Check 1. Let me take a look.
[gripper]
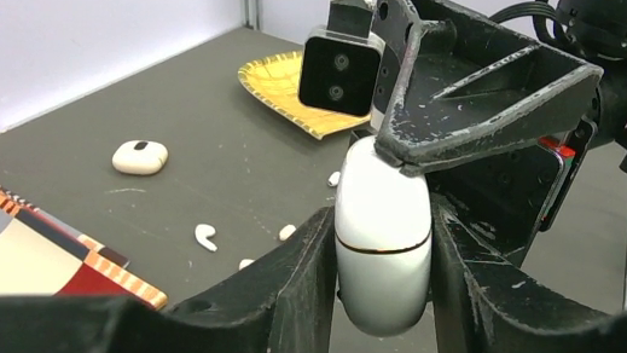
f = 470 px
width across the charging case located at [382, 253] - 0.022 m
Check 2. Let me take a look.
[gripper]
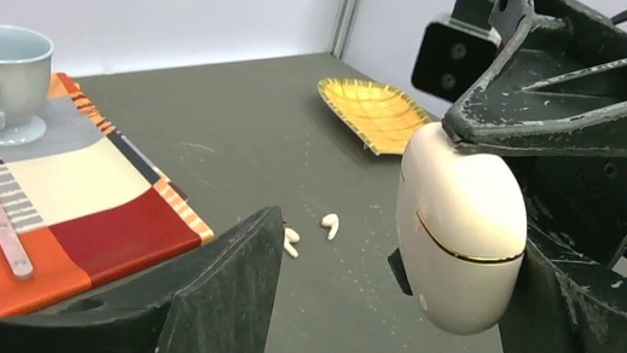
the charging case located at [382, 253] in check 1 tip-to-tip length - 0.043 m
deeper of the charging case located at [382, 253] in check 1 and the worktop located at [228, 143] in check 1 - the worktop
